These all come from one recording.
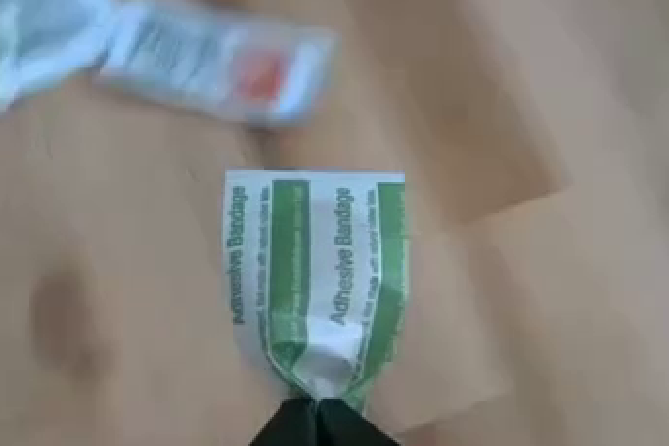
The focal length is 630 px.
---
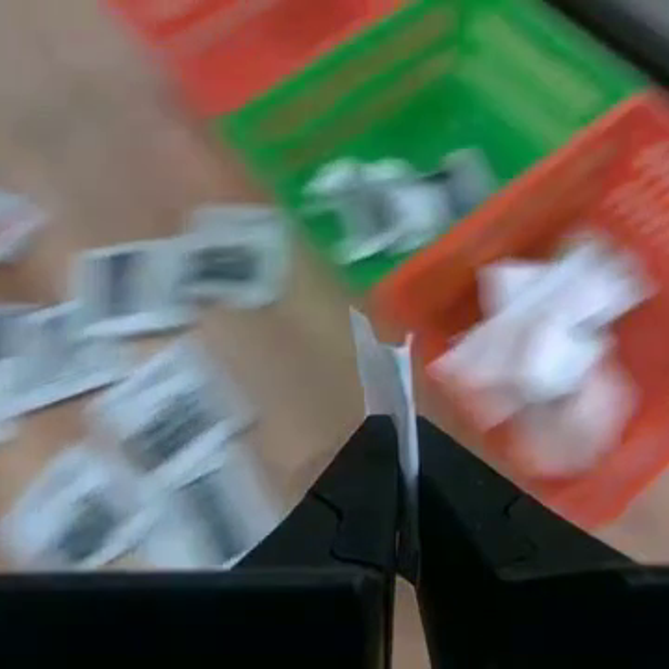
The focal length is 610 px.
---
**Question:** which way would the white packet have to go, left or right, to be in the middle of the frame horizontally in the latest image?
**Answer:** right

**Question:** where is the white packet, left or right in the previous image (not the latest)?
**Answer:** left

